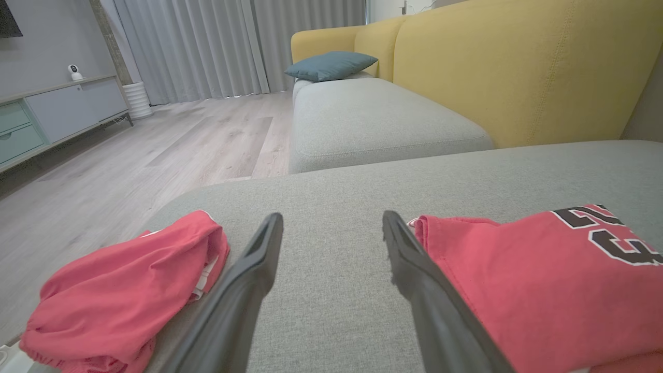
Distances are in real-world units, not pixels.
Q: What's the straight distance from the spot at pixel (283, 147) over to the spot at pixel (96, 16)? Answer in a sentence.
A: Going straight from the spot at pixel (283, 147) to the spot at pixel (96, 16) covers 2629 millimeters.
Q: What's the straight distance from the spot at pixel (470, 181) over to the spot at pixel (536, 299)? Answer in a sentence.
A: Going straight from the spot at pixel (470, 181) to the spot at pixel (536, 299) covers 232 millimeters.
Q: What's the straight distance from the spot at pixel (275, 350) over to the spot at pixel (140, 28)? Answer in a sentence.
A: Going straight from the spot at pixel (275, 350) to the spot at pixel (140, 28) covers 4256 millimeters.
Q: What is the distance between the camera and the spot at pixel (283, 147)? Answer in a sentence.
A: The picture puts the spot at pixel (283, 147) at a depth of 1633 millimeters.
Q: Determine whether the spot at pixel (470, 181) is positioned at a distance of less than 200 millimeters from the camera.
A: Nope.
